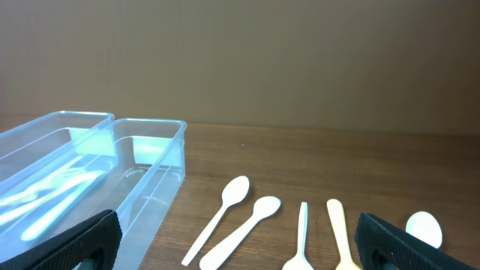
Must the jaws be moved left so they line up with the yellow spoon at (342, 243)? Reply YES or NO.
NO

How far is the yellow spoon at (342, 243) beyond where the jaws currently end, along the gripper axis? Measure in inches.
5.9 inches

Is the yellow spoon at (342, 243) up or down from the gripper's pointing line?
down

